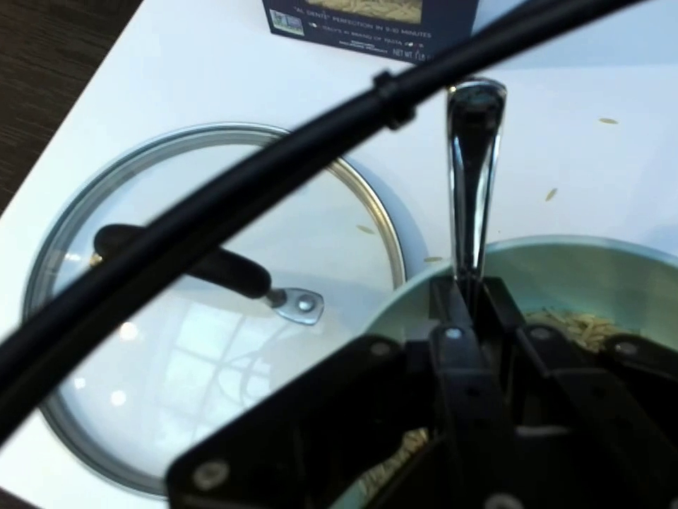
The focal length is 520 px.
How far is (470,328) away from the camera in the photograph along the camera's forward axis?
13.2cm

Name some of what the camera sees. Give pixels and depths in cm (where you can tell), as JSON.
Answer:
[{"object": "metal spoon", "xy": [474, 152], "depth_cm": 15.6}, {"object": "glass lid", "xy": [162, 396]}]

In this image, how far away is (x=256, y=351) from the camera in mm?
230

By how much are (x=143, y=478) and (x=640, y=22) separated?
330mm

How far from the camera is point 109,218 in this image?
25.6cm

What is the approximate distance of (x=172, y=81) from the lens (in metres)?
0.281

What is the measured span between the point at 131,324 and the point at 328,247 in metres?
0.094

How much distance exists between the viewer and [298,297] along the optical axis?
0.208 metres

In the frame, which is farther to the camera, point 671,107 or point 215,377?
point 671,107

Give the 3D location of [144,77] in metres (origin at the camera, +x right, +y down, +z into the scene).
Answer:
(-0.103, -0.094, 0.283)

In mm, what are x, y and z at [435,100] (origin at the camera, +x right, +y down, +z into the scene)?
(50, -80, 266)

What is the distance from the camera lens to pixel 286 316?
0.678ft

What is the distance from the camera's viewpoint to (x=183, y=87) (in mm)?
279

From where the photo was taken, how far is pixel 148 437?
22.3 centimetres

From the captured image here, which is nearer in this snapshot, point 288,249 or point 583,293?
point 583,293

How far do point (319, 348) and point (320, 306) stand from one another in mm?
28

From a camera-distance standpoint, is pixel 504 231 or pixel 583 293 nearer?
pixel 583 293

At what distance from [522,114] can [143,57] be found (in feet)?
0.668
